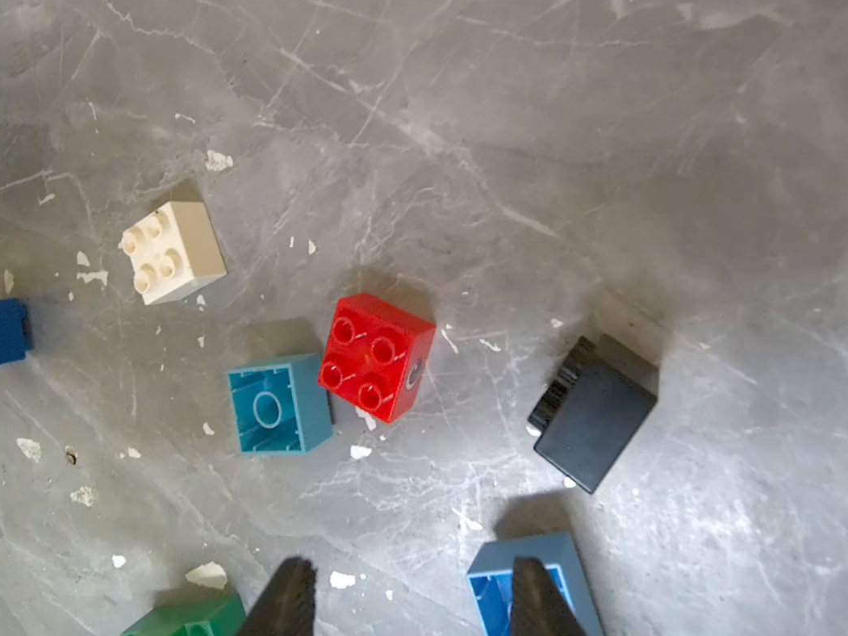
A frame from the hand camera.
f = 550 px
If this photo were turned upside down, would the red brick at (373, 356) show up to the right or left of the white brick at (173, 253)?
Left
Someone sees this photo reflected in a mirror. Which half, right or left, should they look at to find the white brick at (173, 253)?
Right
